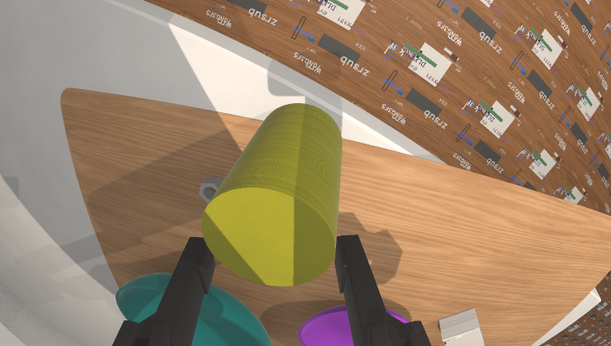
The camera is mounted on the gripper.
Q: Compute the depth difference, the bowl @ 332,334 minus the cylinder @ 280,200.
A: 176 millimeters
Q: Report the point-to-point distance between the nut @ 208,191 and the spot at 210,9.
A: 832 millimeters
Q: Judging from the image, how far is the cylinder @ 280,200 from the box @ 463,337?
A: 248 millimeters
